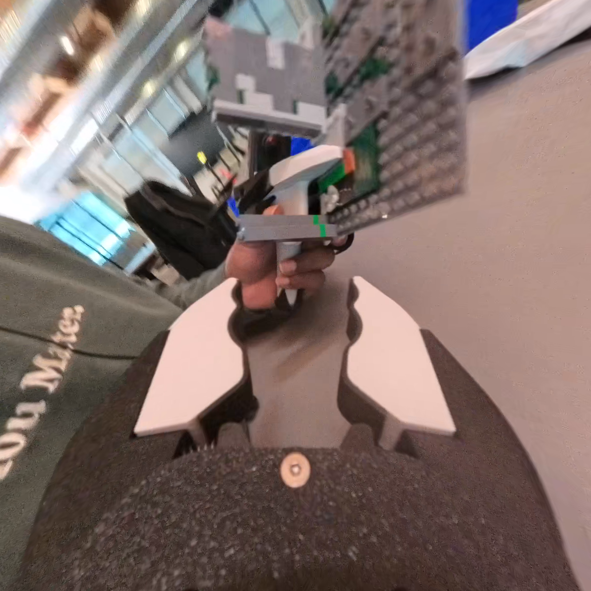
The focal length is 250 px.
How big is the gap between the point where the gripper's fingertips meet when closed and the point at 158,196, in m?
1.46

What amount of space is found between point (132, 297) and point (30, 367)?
0.407ft

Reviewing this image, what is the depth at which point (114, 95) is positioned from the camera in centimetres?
443.1

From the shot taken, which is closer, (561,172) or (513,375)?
(513,375)

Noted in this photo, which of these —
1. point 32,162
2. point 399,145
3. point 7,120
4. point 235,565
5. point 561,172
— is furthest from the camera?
point 32,162

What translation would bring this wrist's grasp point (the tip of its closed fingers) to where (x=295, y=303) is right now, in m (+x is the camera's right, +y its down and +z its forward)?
(0.000, 0.016, 0.101)

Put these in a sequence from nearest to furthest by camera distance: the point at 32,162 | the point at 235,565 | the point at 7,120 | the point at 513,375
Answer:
the point at 235,565 < the point at 513,375 < the point at 7,120 < the point at 32,162

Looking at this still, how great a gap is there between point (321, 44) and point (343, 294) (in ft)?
0.65

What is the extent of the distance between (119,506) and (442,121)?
0.14 meters

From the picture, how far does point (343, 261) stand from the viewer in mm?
311

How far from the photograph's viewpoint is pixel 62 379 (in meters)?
0.16

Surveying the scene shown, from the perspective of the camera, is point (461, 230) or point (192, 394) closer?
point (192, 394)

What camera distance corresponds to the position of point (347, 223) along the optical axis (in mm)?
151

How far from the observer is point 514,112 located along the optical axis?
295 mm

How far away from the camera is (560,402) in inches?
4.78

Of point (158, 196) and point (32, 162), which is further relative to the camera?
point (32, 162)

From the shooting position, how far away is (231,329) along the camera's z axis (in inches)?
3.60

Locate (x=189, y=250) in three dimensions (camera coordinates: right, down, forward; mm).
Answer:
(-535, -227, 1255)

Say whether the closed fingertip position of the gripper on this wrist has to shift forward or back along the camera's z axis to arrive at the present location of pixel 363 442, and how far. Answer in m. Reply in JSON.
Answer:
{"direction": "back", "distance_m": 0.087}

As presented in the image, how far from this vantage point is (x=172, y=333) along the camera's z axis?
0.09 metres

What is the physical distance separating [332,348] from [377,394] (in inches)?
6.52

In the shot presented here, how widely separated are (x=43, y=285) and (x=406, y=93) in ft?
0.94

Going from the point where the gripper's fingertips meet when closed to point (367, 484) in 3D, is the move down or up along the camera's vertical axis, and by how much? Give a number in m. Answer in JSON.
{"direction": "down", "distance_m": 0.045}

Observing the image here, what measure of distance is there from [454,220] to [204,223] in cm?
124.1

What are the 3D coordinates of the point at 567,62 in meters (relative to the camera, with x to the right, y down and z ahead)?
(0.325, -0.279, 0.297)

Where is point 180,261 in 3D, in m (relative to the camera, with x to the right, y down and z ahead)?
(-0.586, -0.175, 1.264)

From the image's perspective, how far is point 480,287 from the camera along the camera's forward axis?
0.605 ft
